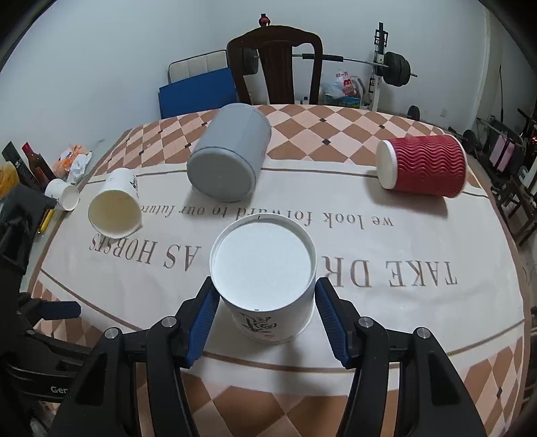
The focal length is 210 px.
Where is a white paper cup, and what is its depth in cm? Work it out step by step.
Pixel: (265, 279)
Edges: (223, 301), (315, 252)
Size in pixels = sqrt((315 - 223)^2 + (301 - 252)^2) = 104 px
True size: about 4.9 cm
Depth = focal length * true size / size in pixels = 210 * 4.9 / 104 = 9.9 cm
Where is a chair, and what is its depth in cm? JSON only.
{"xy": [274, 64], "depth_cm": 71.2}
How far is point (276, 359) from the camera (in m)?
0.14
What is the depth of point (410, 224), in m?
0.20
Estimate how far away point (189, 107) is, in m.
0.97
